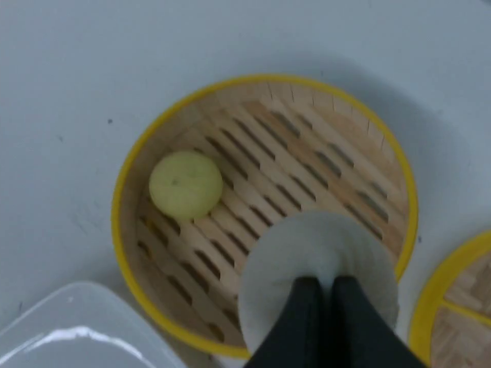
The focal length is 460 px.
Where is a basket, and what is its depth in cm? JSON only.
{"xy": [303, 148], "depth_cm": 39.0}
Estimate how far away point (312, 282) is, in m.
0.111
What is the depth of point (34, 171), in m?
0.427
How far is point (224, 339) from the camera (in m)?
0.342
